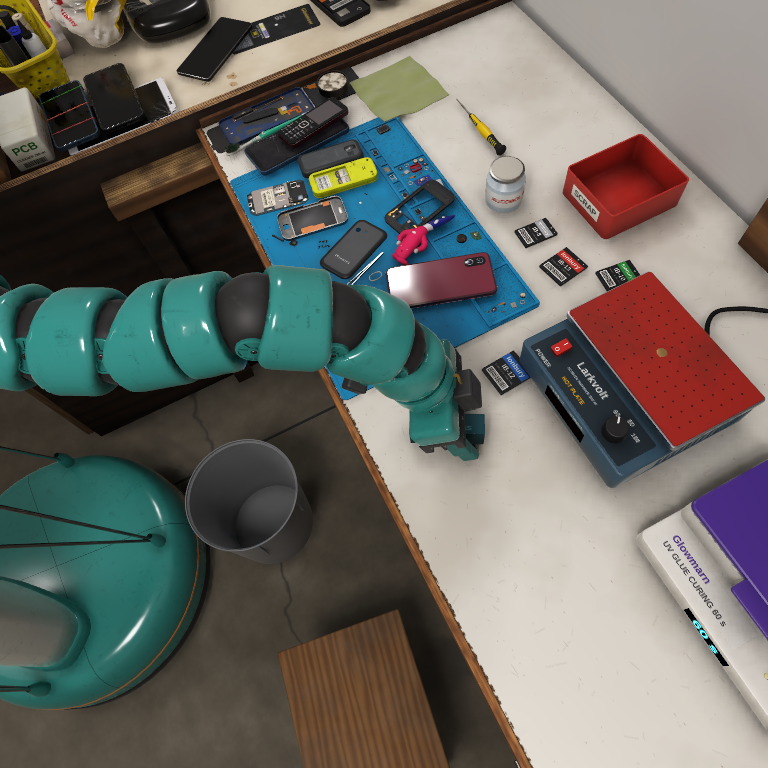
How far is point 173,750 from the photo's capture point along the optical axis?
1.30 meters

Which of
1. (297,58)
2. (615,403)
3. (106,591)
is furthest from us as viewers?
(106,591)

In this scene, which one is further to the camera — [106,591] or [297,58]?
[106,591]

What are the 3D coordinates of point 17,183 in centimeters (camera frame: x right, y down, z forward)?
(-60.0, -32.8, 98.9)

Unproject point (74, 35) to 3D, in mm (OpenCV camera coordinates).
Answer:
(-603, -679, 1177)

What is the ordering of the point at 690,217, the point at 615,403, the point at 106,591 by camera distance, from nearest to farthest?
the point at 615,403, the point at 690,217, the point at 106,591

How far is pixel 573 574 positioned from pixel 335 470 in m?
0.94

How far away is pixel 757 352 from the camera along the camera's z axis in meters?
0.76

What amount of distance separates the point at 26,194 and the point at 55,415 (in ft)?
2.84

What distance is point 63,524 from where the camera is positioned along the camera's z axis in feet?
4.40

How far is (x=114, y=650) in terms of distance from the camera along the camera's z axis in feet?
4.00

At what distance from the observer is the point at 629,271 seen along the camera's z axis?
83.0cm

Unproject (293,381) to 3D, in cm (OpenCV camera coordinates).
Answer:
(-25.1, -0.7, 167.5)

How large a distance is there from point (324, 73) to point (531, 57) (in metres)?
0.36

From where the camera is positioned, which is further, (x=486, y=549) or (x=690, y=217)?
(x=690, y=217)

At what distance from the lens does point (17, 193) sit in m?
1.00

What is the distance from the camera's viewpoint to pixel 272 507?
1516 millimetres

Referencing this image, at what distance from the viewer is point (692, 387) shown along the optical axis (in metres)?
0.68

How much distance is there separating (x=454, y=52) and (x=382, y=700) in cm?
115.9

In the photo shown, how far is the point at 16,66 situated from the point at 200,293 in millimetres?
847

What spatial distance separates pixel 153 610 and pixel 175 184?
0.85 metres

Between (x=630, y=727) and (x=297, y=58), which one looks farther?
(x=297, y=58)

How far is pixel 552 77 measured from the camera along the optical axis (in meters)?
1.02
